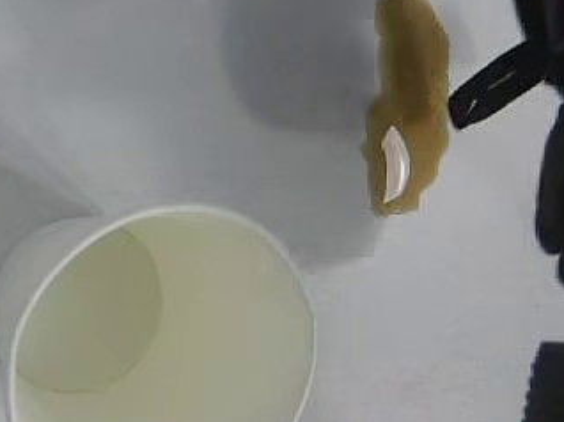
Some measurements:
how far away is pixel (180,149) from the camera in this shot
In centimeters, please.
About 27.0 centimeters from the camera.
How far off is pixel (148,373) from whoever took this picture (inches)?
The camera is 10.3 inches from pixel (148,373).
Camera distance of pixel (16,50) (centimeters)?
The depth is 24.5 centimeters.
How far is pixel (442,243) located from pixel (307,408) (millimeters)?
About 73 millimeters apart.
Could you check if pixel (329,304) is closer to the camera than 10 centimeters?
no
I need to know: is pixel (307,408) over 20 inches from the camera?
no
